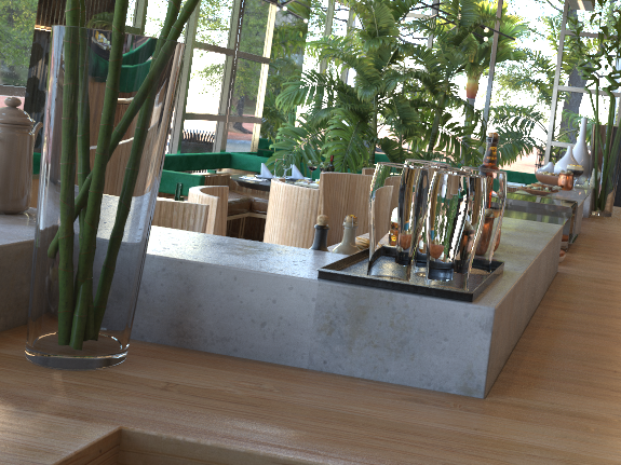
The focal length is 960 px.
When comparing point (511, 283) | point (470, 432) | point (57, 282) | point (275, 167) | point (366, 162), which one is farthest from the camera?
point (366, 162)

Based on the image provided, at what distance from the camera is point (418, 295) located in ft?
5.38

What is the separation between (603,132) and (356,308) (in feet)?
12.8

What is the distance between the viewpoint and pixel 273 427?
1401 mm

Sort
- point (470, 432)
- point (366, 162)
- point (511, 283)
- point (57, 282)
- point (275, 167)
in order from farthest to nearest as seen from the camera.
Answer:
point (366, 162) > point (275, 167) > point (511, 283) > point (57, 282) > point (470, 432)

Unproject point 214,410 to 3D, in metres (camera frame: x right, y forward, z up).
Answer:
(-0.13, 1.46, -0.25)

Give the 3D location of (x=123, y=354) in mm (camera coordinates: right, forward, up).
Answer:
(-286, 1639, -187)

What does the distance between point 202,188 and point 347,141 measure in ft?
20.0

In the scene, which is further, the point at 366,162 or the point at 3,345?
the point at 366,162

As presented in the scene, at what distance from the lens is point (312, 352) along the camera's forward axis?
1.70 metres

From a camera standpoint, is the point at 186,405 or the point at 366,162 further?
the point at 366,162

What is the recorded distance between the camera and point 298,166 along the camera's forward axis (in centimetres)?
1008

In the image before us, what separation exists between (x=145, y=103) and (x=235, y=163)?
8830mm

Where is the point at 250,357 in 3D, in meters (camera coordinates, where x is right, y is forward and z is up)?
(-0.10, 1.74, -0.21)

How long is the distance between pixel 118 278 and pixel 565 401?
753 mm

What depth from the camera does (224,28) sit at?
33.2 ft

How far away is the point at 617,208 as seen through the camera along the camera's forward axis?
236 inches

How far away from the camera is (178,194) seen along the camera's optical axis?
7.41m

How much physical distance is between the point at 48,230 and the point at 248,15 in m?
9.01

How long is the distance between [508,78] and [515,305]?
12.2 m

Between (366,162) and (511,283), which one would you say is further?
(366,162)

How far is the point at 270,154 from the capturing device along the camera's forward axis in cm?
1073

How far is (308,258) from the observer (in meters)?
1.90
